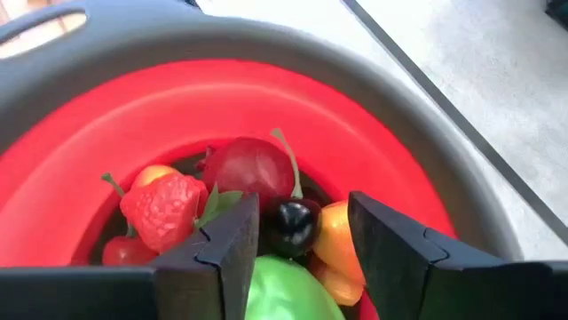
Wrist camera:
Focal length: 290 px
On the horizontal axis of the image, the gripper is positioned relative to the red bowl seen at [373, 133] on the left.
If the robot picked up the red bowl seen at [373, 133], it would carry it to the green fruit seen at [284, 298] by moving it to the left in the frame.
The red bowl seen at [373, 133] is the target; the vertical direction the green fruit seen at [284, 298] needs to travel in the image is up.
